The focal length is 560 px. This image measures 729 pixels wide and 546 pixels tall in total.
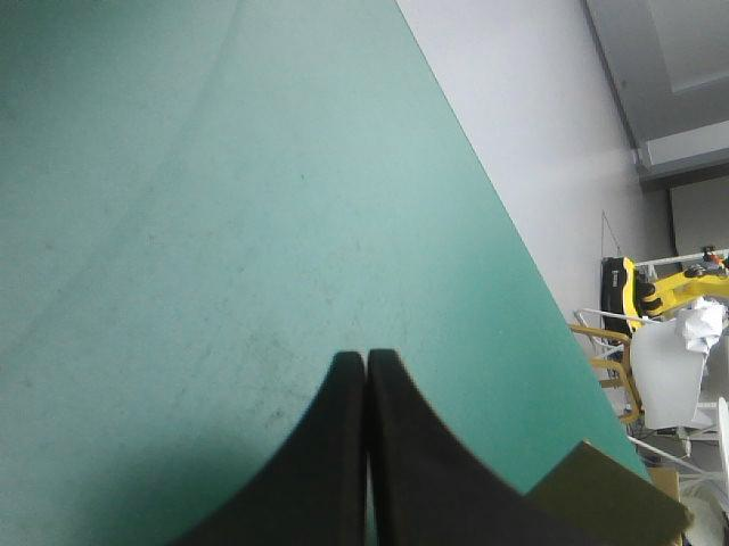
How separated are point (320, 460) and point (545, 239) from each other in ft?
9.950

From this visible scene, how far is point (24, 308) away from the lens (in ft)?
0.704

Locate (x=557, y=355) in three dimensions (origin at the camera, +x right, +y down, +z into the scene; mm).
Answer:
(251, 142, 723)

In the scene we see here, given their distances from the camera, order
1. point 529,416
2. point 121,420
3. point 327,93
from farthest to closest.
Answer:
point 529,416 → point 327,93 → point 121,420

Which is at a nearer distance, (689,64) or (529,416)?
(529,416)

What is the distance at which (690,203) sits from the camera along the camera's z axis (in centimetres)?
547.0

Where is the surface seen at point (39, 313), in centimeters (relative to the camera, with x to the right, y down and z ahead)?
(-12.3, 2.6, 21.8)

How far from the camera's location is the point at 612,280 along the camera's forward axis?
377.9 centimetres

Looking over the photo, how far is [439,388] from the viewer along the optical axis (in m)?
0.460

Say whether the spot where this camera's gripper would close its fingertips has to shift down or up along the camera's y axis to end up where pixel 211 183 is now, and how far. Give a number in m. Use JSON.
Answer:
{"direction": "up", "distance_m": 0.064}

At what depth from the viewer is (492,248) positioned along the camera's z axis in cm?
61.3

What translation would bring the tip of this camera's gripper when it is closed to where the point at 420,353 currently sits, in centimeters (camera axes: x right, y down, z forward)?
(4.6, 5.5, 32.7)

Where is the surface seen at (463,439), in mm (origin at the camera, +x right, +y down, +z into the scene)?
(86, 164, 475)

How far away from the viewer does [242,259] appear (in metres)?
0.310

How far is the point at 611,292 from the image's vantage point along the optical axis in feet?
12.265

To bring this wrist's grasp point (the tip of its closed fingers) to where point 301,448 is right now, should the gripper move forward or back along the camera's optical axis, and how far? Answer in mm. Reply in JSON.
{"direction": "back", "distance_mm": 39}

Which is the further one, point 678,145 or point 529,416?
point 678,145

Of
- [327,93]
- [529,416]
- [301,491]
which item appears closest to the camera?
[301,491]

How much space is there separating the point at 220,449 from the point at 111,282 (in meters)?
0.097

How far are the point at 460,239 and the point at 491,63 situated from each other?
2.434m

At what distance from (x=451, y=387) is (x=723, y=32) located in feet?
16.625

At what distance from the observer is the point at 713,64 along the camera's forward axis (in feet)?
15.018

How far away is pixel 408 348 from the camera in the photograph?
432mm

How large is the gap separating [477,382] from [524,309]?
0.169 meters

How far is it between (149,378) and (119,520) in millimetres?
57

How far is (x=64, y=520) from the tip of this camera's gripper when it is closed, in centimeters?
16.1
